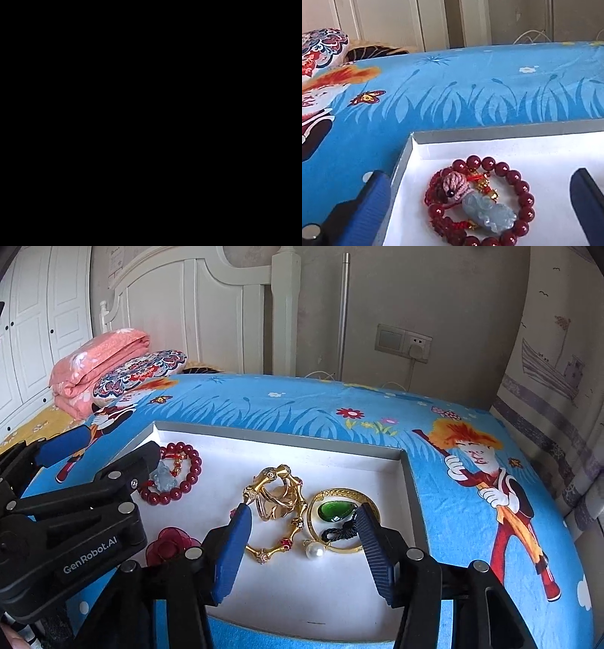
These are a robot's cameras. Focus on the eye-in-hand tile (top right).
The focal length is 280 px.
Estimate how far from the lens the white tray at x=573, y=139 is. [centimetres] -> 22.0 cm
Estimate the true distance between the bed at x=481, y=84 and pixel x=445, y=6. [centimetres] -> 50.2 cm
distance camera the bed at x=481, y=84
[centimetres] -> 34.8 cm
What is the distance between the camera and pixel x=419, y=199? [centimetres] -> 20.7 cm
